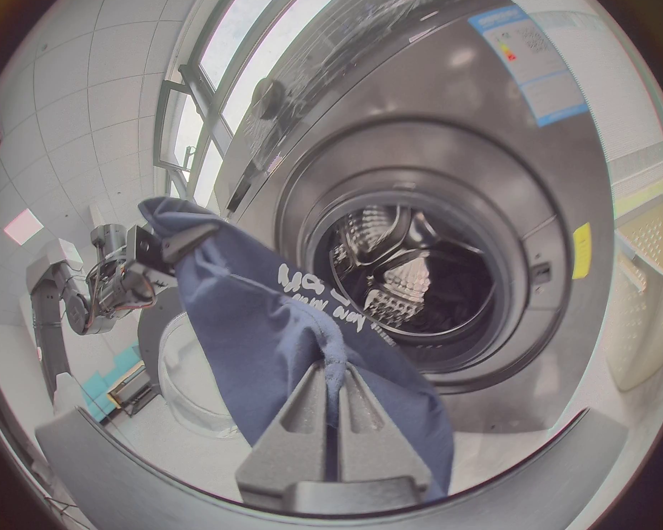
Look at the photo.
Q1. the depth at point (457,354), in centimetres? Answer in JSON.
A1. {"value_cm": 25}

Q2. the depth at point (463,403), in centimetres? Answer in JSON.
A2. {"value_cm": 26}

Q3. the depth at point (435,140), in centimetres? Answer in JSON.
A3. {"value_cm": 13}

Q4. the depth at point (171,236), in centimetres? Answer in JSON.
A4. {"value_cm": 16}

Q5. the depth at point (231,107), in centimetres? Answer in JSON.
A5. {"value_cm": 110}

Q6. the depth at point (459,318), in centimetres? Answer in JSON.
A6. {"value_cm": 32}

